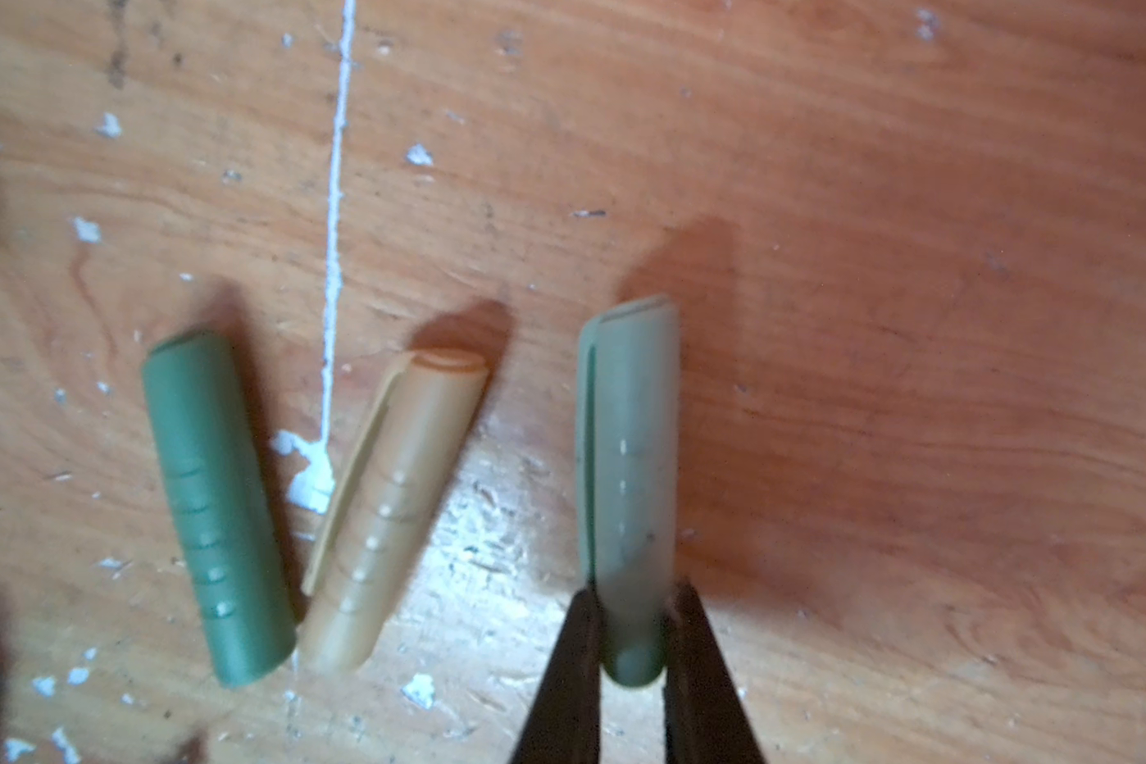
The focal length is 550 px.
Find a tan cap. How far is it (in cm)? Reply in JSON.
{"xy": [384, 515], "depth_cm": 9.0}
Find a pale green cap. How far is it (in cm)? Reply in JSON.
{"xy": [629, 461], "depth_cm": 8.3}
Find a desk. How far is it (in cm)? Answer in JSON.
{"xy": [974, 166], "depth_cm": 8.8}
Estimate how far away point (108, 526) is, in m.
0.11
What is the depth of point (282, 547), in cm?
10.6
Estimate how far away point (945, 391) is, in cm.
9.4
